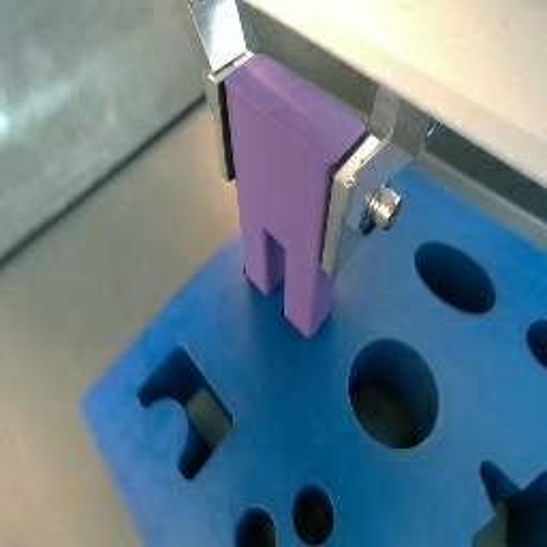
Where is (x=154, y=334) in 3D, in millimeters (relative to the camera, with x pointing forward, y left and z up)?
(195, 66, -27)

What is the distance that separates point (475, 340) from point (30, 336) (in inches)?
12.26

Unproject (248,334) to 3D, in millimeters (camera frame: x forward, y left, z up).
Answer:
(187, 10, -26)

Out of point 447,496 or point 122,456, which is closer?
point 447,496

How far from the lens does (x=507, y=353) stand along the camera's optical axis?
165 millimetres

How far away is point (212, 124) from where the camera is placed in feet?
1.17

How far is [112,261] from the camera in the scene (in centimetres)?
28.9

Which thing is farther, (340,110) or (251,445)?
(251,445)

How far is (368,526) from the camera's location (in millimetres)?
140

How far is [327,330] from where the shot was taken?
182 mm

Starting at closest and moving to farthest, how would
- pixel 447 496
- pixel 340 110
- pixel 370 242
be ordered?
pixel 340 110, pixel 447 496, pixel 370 242

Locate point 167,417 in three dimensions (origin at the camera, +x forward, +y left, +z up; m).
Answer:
(0.171, 0.051, -0.056)

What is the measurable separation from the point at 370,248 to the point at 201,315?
0.348 ft

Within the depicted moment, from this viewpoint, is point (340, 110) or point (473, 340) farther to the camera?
point (473, 340)

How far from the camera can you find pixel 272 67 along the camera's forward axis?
0.12 m

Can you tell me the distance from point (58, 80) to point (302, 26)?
0.33m

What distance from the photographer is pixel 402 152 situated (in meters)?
0.10

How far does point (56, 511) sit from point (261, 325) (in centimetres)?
15.6

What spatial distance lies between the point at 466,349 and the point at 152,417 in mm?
163

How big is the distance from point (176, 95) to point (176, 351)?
0.26 m

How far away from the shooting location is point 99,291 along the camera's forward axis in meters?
0.28

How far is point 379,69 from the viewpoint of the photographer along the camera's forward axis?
0.248ft

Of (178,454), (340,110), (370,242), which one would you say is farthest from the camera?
(370,242)
